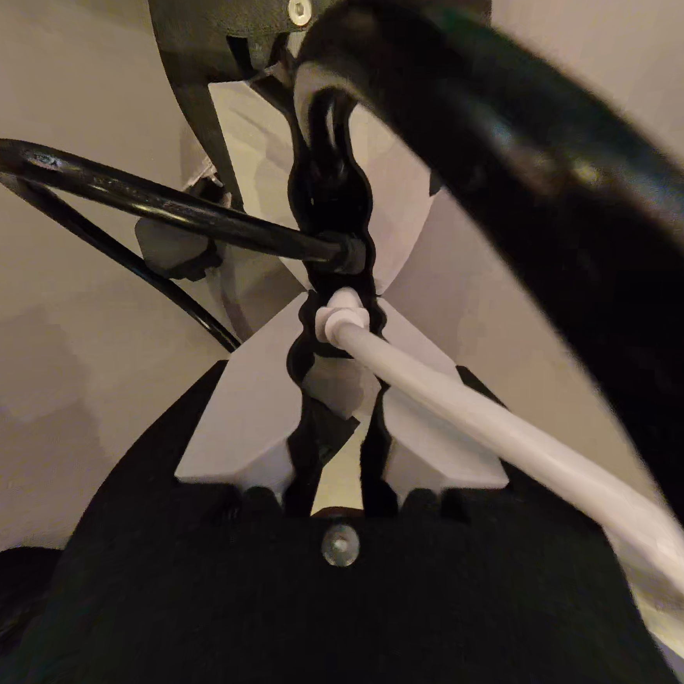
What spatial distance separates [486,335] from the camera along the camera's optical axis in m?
0.185

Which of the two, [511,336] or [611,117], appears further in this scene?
[511,336]

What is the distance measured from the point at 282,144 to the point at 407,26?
8.6 cm

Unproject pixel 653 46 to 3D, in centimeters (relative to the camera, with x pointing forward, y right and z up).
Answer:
(15.1, 15.5, 14.8)

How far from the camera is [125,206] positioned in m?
0.071

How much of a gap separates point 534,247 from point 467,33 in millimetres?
22

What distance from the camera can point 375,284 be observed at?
145 millimetres

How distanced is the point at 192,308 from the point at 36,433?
176mm

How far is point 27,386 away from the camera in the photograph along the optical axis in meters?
0.227

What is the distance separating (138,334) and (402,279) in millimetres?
179

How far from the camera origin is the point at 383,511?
7.75 inches

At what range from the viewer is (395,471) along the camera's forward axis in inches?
2.83

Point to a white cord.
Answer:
(471, 405)

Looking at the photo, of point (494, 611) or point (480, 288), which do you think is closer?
point (494, 611)

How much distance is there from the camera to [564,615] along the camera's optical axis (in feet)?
0.147

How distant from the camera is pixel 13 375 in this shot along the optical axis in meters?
0.227

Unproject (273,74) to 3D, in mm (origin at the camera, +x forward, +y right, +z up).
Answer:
(100, -23, 90)

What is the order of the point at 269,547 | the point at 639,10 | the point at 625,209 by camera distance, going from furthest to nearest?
the point at 639,10 > the point at 269,547 > the point at 625,209
